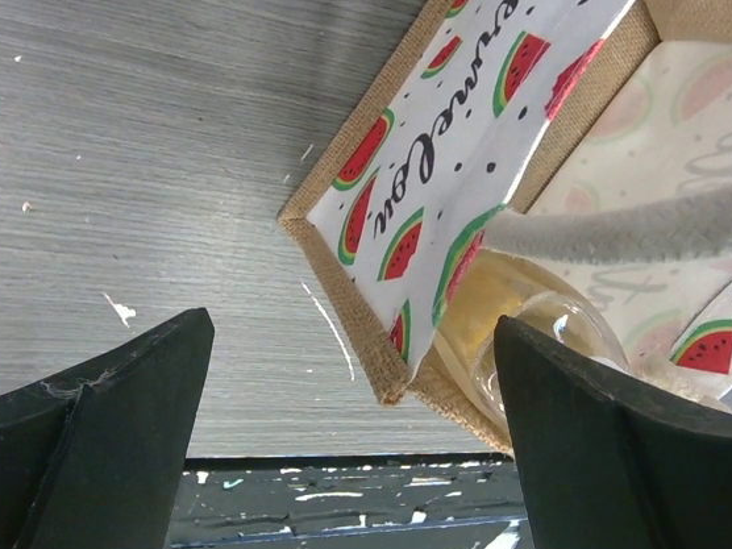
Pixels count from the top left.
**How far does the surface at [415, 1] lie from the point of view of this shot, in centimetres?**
25.1cm

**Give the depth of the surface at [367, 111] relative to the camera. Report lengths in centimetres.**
26.4cm

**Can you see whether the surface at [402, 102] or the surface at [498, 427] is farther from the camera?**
the surface at [402, 102]

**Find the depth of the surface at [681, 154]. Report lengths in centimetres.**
26.5cm

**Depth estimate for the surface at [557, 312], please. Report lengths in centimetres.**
15.6cm

